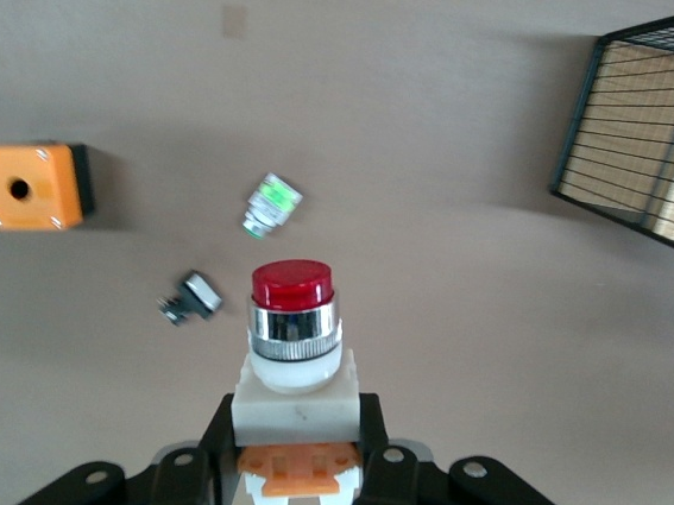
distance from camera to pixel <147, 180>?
19.1 inches
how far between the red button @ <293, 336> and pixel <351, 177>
14.8 inches
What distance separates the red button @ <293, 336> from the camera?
4.9 inches
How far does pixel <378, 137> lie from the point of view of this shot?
18.6 inches
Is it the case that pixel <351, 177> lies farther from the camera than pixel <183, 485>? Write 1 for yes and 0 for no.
1
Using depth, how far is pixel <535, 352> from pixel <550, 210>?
6.8 inches
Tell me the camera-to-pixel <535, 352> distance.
21.7 inches
